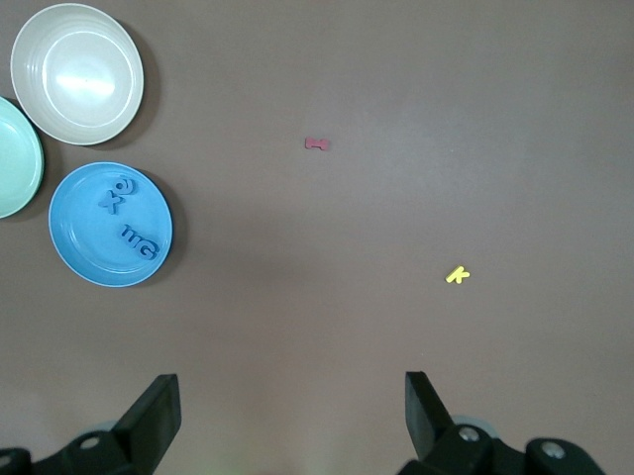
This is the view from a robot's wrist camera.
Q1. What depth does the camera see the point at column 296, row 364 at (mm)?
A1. roughly 649 millimetres

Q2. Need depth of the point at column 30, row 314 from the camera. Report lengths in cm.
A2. roughly 65.3 centimetres

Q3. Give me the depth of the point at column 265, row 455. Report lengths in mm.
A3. roughly 681 millimetres

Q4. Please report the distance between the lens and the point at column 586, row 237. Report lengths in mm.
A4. roughly 593 millimetres

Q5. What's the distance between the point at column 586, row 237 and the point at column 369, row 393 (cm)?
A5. roughly 42.9 centimetres

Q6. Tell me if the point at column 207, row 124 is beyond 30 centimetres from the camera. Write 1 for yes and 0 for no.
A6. 1

